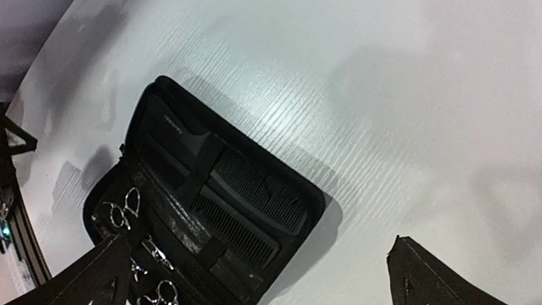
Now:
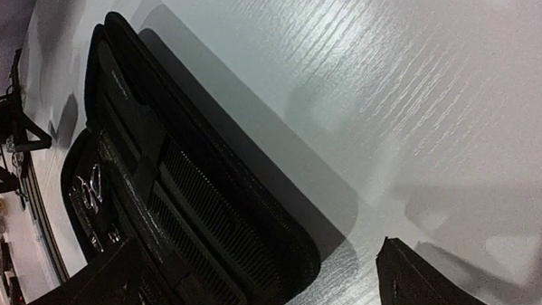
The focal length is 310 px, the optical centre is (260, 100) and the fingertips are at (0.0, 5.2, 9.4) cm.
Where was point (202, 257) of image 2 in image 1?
[242, 230]
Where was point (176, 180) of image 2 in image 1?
[226, 178]
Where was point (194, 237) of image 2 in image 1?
[238, 215]
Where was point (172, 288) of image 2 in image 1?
[208, 269]
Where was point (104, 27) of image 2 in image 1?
[156, 85]
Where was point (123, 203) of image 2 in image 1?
[159, 214]
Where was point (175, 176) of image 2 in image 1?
[226, 176]
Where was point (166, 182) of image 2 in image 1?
[214, 183]
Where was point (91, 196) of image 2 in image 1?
[123, 215]
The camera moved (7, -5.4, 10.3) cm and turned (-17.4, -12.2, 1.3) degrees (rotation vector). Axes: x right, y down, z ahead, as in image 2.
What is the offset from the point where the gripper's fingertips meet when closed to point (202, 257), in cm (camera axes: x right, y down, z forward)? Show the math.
Match in image 1: (242, 230)
Lens distortion: large, but it mostly cancels out here
Without the rotation = (242, 230) rotated by (17.4, 12.2, -1.3) degrees = (310, 129)
Disparity in y = 129 − 257 = -128 px
Pixels from centre = 129 − 100 = 29 px
Depth = (focal length × move down − pixels from centre × move ahead) / disparity = (310 × (-5.4) − 29 × 10.3) / (-128) = (-1674 − 298.7) / (-128) = -1972.7 / (-128) = 15.4 cm
Right of the camera ≈ -3.2 cm
Down from the camera ≈ 8.6 cm
Offset = (right, down, depth) − fingertips = (-3.2, 8.6, 15.4) − (0.0, 5.2, 9.4) = (-3.2, 3.4, 6.0) cm
Is that point where the fingertips would close? no
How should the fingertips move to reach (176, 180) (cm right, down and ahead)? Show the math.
Match in image 1: (226, 178)
Lens distortion: small
Without the rotation = (226, 178) rotated by (17.4, 12.2, -1.3) degrees = (293, 82)
Disparity in x = 293 − 176 = 117 px
Pixels from centre = 293 − 260 = 33 px
Depth = (focal length × move right − pixels from centre × move ahead) / disparity = (310 × 7 − 33 × 10.3) / 117 = (2170 − 339.9) / 117 = 1830.1 / 117 = 15.6 cm
Right of the camera ≈ -4.4 cm
Down from the camera ≈ 4.2 cm
Offset = (right, down, depth) − fingertips = (-4.4, 4.2, 15.6) − (0.0, 5.2, 9.4) = (-4.4, -1.0, 6.2) cm
Is that point where the fingertips would close? no
